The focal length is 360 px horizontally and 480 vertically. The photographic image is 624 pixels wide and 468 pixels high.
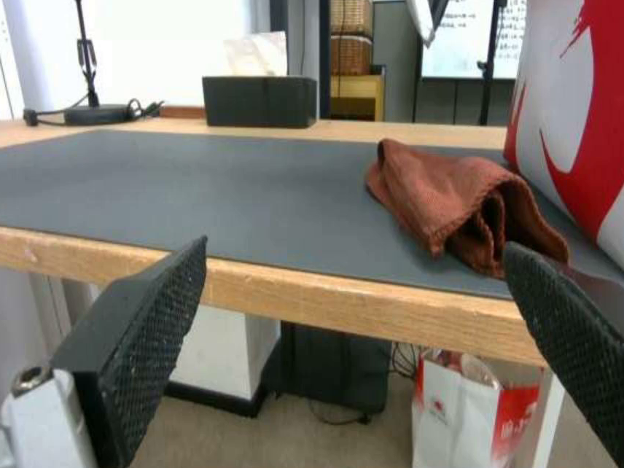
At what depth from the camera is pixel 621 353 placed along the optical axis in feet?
0.253

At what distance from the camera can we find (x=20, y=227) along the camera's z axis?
33.9 centimetres

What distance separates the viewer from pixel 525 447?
921mm

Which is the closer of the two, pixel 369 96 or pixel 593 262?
pixel 593 262

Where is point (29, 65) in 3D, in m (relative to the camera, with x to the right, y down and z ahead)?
(-0.879, -0.393, 1.131)

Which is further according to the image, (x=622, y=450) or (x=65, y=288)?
(x=65, y=288)

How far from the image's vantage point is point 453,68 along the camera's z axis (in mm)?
2084

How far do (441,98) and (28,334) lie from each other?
231.6 centimetres

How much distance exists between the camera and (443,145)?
0.623 m

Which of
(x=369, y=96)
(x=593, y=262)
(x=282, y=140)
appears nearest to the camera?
(x=593, y=262)

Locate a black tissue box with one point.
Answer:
[260, 101]

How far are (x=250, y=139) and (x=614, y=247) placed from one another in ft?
1.775

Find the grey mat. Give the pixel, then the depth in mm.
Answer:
(191, 189), 425 mm

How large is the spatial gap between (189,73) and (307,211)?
0.864 meters

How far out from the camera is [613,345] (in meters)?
0.079

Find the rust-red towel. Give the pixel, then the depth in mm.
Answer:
[461, 203], 250 mm

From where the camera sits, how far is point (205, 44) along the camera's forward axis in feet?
3.375

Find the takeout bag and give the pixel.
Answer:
(606, 117)

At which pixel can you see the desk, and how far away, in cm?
(300, 299), 26.7 cm

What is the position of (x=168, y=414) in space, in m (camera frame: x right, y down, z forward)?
(-0.490, 0.463, 1.225)

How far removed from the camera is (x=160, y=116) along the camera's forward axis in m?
0.942

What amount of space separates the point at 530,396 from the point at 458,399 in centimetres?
17.8
